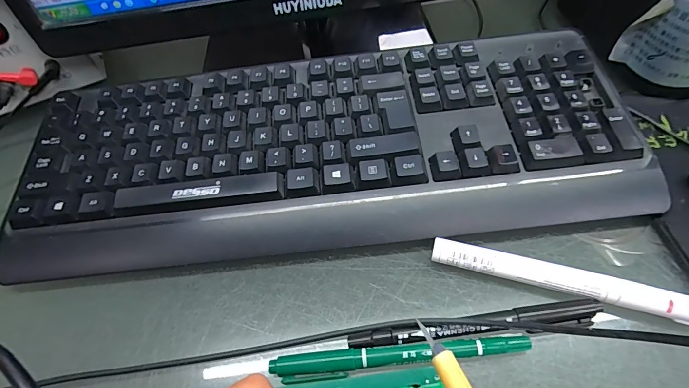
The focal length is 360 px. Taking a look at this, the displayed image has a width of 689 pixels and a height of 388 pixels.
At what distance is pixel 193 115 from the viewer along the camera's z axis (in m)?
0.28

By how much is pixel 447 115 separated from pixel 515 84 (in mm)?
54

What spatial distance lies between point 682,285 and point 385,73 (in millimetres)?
229

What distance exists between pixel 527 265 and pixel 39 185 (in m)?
0.33

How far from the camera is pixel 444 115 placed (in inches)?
10.45

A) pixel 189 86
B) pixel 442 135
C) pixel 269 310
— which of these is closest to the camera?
pixel 269 310

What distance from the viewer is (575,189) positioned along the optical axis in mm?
234

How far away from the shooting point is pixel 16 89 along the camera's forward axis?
0.33 metres

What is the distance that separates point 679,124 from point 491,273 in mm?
205

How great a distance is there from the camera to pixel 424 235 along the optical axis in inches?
9.33

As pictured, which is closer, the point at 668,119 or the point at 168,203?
the point at 168,203

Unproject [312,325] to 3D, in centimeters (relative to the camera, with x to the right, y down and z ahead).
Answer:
(-1.9, 7.8, 21.7)

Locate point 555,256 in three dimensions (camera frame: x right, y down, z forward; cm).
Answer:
(13.3, 3.9, 23.0)

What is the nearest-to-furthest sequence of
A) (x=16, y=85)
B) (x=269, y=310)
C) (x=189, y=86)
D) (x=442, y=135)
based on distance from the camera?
(x=269, y=310) → (x=442, y=135) → (x=189, y=86) → (x=16, y=85)

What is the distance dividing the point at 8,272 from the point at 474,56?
0.37 metres

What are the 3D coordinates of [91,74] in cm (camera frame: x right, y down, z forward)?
(-25.2, -11.9, 35.7)

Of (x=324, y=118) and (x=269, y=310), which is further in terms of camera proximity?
(x=324, y=118)

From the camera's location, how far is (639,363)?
0.19 m

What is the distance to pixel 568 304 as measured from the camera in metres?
0.21

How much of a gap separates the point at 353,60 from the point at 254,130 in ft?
0.32

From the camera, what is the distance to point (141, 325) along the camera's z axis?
0.752 feet

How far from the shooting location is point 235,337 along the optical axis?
218 millimetres

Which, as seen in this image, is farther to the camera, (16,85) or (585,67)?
(16,85)
